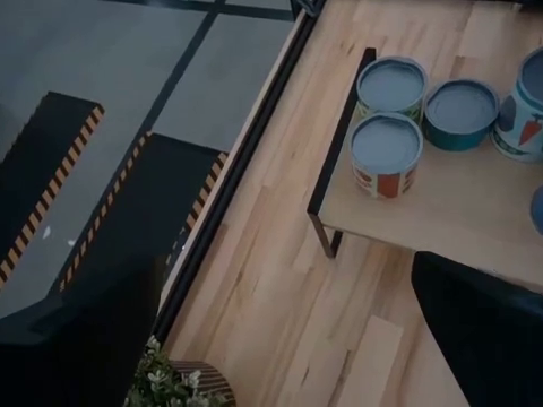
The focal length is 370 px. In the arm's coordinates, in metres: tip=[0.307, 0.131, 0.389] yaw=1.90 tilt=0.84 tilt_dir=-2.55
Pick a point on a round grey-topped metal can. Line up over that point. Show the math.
Round grey-topped metal can: at (391, 80)
Where the gripper would land: (361, 358)
Offset right in the image ≈ 0.066 m
Offset up in the image ≈ 0.236 m
Image right, in the arm's axes = (cos(yaw), sin(yaw)) = (cos(1.90), sin(1.90)) = (-0.323, 0.946)
Image up, in the arm's axes = (-sin(yaw), cos(yaw)) = (-0.946, -0.323)
Move = offset right × image right + offset up × image up = 0.066 × (-0.323, 0.946) + 0.236 × (-0.946, -0.323) = (-0.245, -0.014) m
New position = tip + move = (0.307, 0.131) + (-0.245, -0.014) = (0.062, 0.117) m
Distance to move = √((-0.245)² + (-0.014)²) = 0.245 m
Lined up already (within 0.02 m)? 0.245 ≥ 0.02, so no
